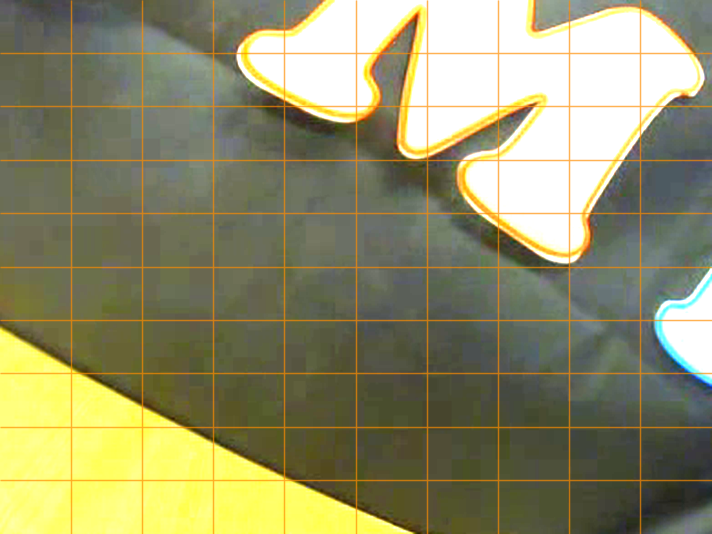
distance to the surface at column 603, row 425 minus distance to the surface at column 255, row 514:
0.07m
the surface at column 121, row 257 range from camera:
0.47m
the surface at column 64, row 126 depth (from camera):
0.44m
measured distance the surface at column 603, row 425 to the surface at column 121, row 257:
0.49m
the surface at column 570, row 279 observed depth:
0.50m
